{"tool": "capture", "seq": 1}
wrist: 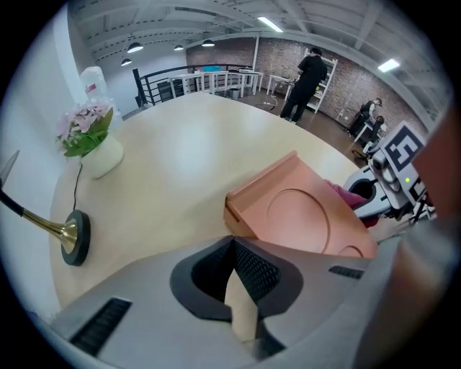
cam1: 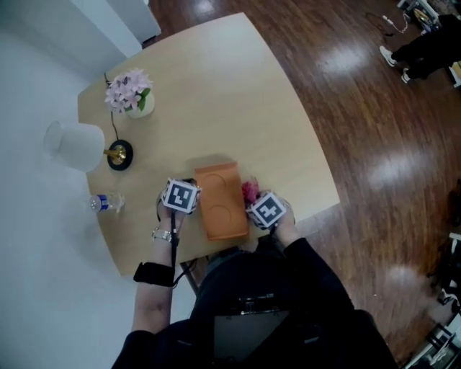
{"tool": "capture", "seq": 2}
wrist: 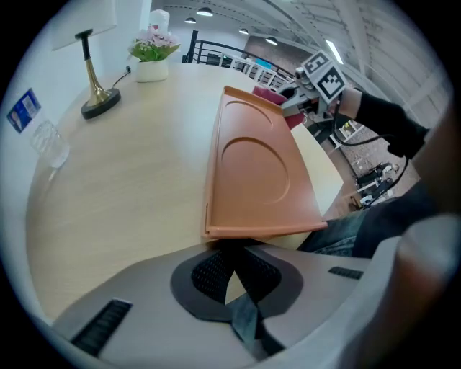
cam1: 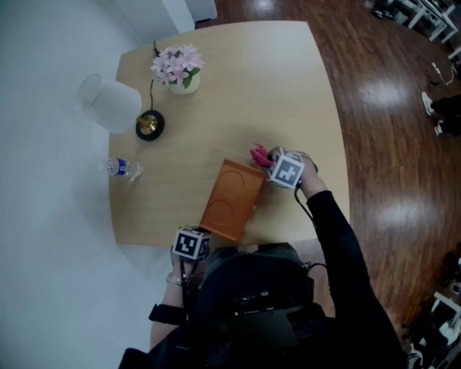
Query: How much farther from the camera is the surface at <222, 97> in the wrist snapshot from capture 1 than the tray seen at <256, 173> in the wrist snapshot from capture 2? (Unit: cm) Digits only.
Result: 39.3
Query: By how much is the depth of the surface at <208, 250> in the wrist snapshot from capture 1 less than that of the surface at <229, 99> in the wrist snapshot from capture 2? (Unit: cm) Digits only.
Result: 7.7
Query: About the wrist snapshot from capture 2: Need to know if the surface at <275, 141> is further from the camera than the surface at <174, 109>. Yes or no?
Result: no
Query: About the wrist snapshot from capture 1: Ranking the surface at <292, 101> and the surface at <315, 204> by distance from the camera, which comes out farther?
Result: surface at <292, 101>
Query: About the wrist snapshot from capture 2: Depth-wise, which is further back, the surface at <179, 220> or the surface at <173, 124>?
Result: surface at <173, 124>
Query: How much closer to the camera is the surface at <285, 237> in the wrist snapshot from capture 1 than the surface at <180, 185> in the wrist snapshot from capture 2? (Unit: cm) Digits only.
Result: 4.9
